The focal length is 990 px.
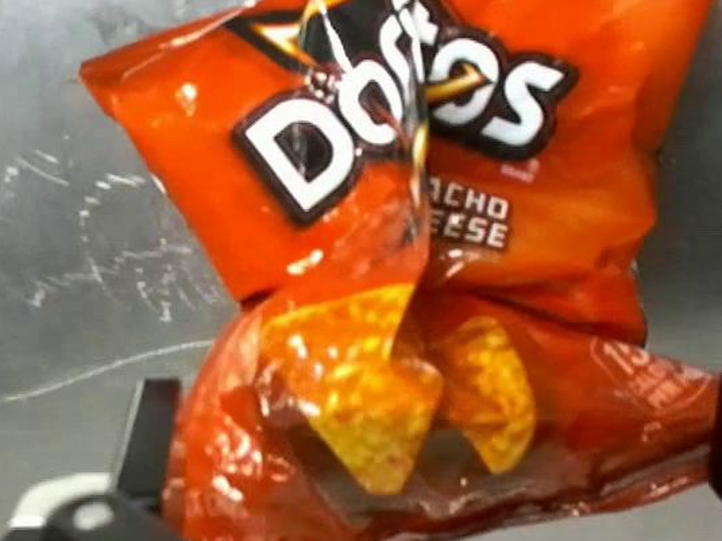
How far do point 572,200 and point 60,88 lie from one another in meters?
0.117

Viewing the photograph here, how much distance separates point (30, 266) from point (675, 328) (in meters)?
0.154

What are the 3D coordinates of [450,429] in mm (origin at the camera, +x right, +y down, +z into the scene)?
(15, 27, 169)

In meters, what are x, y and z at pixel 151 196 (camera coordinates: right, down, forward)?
(-0.050, -0.018, 0.231)

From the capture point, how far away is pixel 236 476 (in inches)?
6.64

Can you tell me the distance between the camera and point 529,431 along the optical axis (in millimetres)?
170

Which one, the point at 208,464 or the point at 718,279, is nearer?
the point at 208,464

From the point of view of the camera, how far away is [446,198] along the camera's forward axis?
7.32 inches

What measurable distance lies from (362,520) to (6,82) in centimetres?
13.1

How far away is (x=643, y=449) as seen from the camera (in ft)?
0.570

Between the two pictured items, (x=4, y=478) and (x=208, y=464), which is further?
(x=4, y=478)

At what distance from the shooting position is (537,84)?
186 mm

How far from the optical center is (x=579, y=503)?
0.177 metres

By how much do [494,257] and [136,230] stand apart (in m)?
0.093

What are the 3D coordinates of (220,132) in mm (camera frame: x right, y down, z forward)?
(-27, -27, 190)

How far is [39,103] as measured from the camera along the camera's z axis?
0.225 metres

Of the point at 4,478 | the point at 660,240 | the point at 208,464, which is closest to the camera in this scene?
the point at 208,464

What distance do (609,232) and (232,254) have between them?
72mm

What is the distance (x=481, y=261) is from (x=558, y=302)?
16 mm

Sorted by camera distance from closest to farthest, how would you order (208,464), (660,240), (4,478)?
(208,464)
(660,240)
(4,478)

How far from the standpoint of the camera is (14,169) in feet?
0.758

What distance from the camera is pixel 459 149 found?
187mm

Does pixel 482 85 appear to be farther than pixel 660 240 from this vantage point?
No
